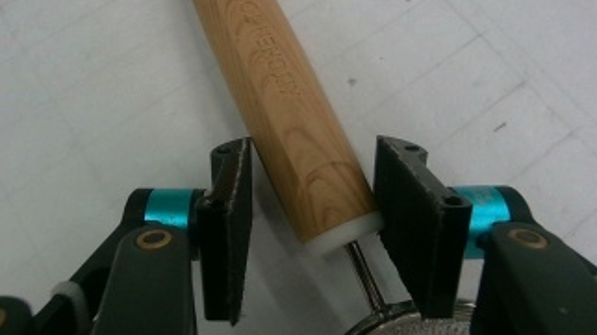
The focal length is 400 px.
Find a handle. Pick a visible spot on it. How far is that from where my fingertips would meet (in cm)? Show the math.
Where the fingertips would meet: at (303, 178), depth ≈ 11.2 cm
Handle: at (293, 124), depth ≈ 9.6 cm
Ahead = object depth - fingertip depth = 9.6 - 11.2 = -1.6 cm
Right of the fingertips ≈ -0.4 cm
Down from the fingertips ≈ -1.4 cm
Straight-line distance = √(ahead² + right² + down²) = √((-1.6)² + (-0.4)² + (-1.4)²) = 2.2 cm
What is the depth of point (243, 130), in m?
0.118
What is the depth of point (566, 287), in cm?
5.4
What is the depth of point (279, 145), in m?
0.096
